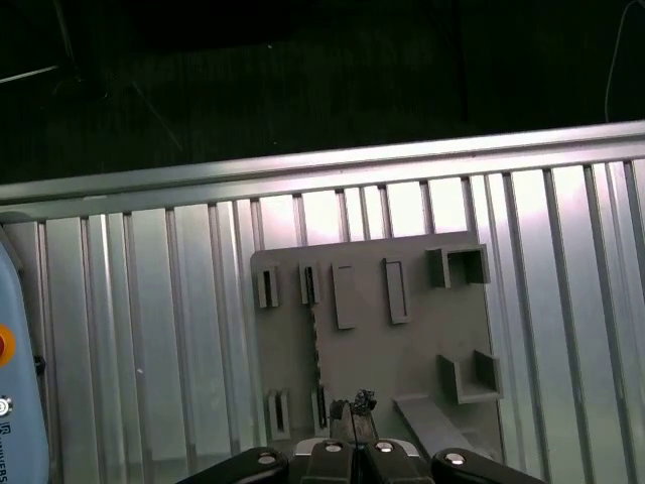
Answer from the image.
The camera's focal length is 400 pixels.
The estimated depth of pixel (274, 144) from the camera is 118.5 cm.
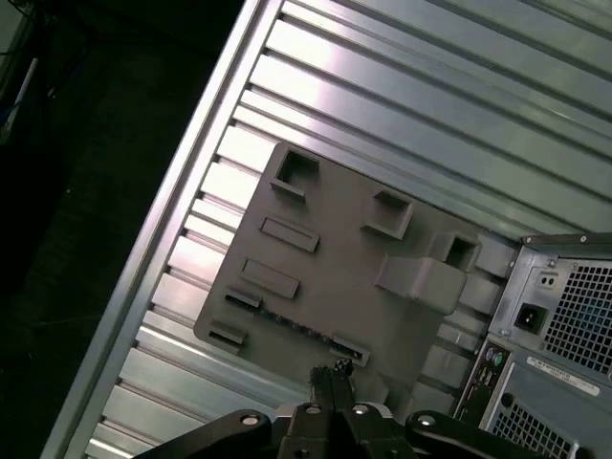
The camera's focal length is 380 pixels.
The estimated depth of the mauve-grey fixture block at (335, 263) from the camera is 36.5 cm.
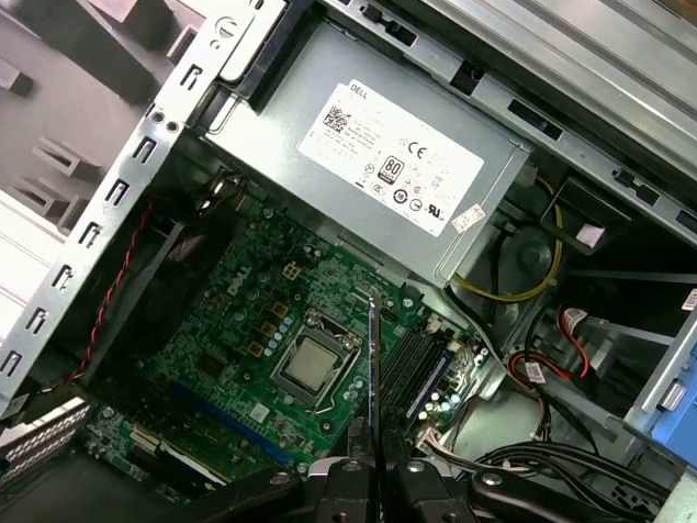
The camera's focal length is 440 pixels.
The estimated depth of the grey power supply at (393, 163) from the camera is 20.4 cm.
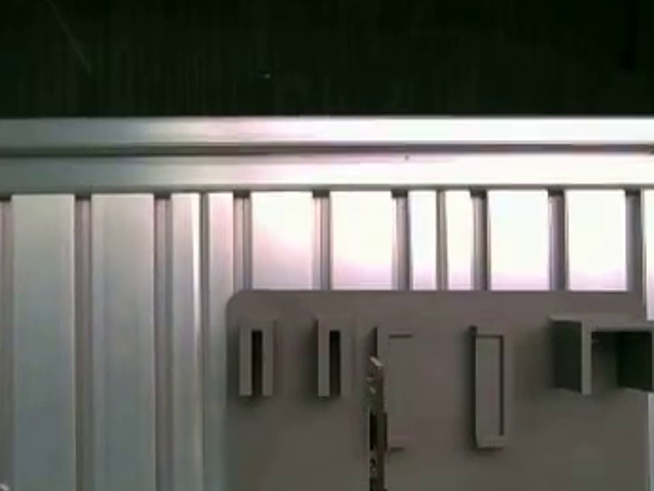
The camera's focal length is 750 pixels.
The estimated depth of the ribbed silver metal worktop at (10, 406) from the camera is 36.7 cm.
